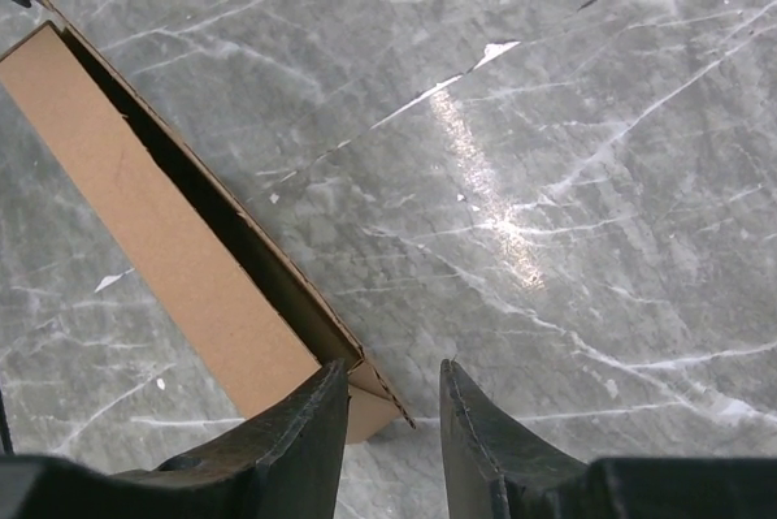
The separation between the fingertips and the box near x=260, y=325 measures fifty-two millimetres.
